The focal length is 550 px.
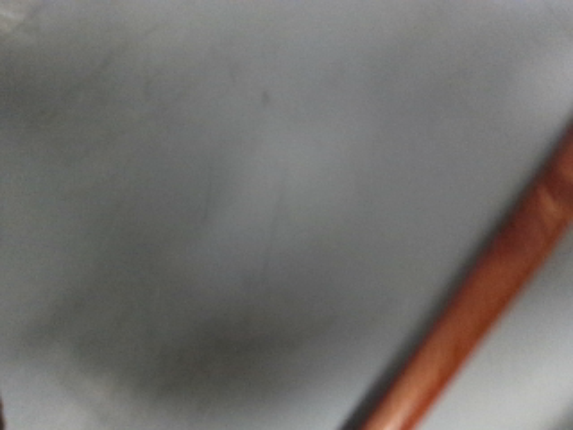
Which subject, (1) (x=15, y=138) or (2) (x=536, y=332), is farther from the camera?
(2) (x=536, y=332)

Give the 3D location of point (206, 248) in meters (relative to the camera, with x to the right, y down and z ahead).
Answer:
(-0.017, 0.007, 0.105)

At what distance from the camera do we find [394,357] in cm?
11.3

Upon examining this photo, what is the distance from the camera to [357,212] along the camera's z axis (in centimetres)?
11.1

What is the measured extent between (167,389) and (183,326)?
12mm

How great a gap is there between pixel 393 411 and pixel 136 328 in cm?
5.2

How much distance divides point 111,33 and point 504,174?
0.083m

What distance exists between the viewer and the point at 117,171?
0.101 m

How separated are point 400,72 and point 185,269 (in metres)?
0.058

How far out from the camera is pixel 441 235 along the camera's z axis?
0.377 ft

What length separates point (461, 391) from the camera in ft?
0.385

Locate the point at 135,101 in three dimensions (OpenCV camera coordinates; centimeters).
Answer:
(-3.0, -2.1, 10.2)

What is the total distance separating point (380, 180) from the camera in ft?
0.367

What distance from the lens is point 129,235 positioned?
0.335 ft

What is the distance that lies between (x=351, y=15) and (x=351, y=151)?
0.088ft

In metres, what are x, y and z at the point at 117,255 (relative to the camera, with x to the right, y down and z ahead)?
(-0.033, 0.008, 0.102)

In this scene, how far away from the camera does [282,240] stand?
0.108 m

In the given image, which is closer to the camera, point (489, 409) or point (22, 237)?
point (22, 237)

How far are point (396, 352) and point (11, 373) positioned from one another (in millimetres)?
73

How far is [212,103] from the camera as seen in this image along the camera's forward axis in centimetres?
10.4
